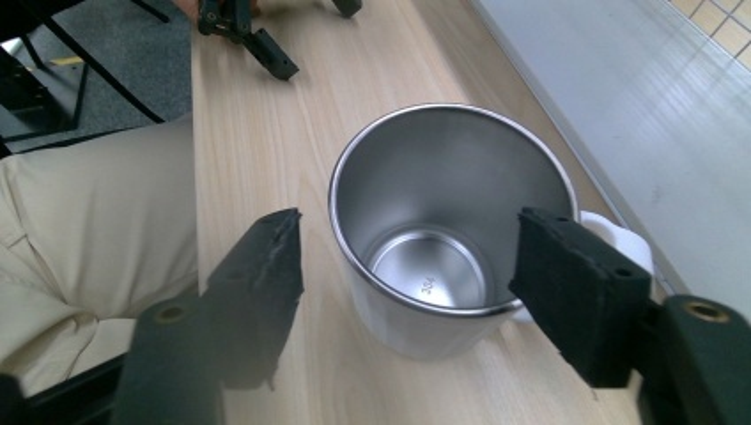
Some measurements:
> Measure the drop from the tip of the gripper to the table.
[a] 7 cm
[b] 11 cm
[b] 11 cm
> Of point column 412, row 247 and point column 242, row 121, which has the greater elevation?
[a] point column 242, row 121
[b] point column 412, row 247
[b] point column 412, row 247
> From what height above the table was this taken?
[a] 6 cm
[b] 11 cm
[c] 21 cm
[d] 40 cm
[c] 21 cm
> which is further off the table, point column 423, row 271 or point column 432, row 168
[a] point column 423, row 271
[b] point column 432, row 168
[b] point column 432, row 168
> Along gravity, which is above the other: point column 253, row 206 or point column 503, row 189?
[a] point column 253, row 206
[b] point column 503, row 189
[b] point column 503, row 189
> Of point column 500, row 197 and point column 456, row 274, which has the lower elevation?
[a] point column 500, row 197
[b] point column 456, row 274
[b] point column 456, row 274
